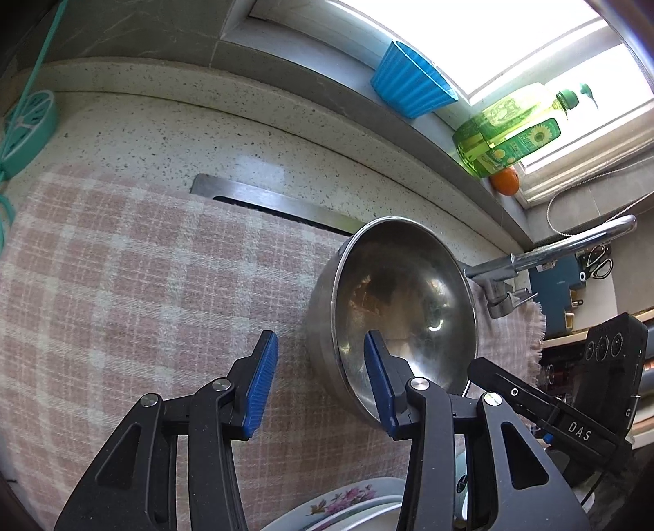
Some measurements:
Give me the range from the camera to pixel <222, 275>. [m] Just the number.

0.162

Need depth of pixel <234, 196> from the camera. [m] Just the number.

0.212

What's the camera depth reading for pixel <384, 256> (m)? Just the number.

0.178

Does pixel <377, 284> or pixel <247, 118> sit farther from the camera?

pixel <247, 118>

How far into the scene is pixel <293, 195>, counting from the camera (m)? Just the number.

0.249

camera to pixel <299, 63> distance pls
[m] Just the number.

0.192

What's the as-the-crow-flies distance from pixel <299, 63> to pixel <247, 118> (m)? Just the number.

0.090

